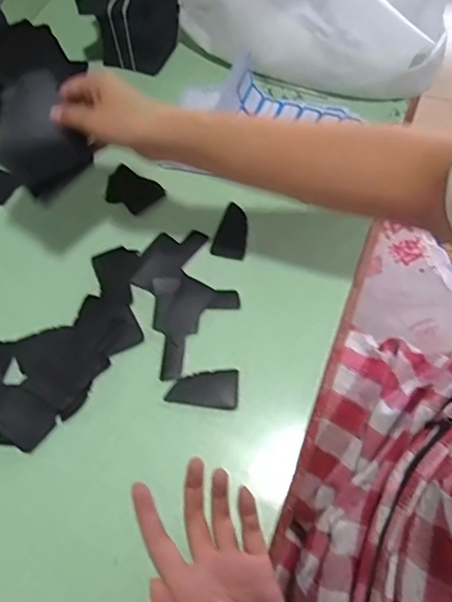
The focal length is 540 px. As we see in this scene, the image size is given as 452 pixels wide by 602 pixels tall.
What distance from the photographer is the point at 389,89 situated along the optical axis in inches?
24.30

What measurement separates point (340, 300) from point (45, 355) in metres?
0.285

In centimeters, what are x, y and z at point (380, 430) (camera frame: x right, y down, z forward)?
(13.9, 11.4, 50.8)

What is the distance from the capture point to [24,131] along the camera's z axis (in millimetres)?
459

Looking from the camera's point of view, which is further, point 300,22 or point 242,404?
point 300,22

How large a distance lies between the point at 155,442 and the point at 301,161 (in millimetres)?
273

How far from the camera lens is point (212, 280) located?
1.792 feet

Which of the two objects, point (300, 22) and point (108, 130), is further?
point (300, 22)

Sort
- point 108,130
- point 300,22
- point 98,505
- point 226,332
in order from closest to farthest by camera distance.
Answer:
point 108,130
point 98,505
point 226,332
point 300,22

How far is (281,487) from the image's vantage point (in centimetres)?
47.8

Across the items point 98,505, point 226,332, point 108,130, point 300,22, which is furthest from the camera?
point 300,22

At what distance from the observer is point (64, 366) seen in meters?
0.519

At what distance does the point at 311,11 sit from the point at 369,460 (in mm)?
471

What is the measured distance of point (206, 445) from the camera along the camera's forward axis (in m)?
0.492

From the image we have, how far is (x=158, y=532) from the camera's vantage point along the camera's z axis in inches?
17.24

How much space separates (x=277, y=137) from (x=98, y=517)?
1.122 ft

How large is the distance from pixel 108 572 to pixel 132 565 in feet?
0.063

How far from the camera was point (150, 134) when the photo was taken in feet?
1.343

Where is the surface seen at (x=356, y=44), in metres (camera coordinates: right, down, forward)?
(0.149, -0.293, 0.587)

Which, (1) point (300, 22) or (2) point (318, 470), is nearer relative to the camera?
(2) point (318, 470)

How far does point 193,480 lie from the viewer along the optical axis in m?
0.447

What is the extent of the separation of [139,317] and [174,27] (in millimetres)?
376

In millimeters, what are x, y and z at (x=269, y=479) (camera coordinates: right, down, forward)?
(36, 148, 479)
